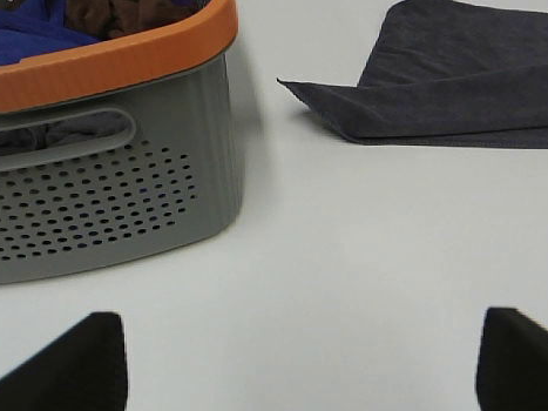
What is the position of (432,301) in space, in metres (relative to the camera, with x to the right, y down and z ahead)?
(0.113, 0.068, 0.409)

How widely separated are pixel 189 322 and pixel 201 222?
7.4 centimetres

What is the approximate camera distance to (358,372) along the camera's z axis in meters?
0.377

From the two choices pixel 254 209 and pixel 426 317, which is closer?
pixel 426 317

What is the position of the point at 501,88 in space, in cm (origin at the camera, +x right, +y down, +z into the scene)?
(21.5, -11.0, 53.9)

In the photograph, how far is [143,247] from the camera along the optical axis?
436 millimetres

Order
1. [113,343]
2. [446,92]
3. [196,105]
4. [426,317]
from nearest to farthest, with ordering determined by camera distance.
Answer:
1. [113,343]
2. [196,105]
3. [426,317]
4. [446,92]

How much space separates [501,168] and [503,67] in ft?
0.477

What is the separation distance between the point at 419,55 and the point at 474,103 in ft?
0.320

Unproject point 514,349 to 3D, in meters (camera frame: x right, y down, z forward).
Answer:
(0.043, 0.026, 0.102)

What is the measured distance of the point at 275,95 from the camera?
0.573m

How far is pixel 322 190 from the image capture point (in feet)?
1.591

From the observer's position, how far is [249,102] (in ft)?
1.864

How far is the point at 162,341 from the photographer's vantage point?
40.4 cm

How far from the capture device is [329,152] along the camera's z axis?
516mm

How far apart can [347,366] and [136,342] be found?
0.145 meters

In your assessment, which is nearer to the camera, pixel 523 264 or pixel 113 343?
pixel 113 343

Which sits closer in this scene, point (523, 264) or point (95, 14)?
point (523, 264)

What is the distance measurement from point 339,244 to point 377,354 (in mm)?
94

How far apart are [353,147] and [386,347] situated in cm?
19.6

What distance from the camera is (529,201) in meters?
0.464

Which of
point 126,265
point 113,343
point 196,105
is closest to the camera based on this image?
point 113,343

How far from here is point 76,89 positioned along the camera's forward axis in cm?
30.6
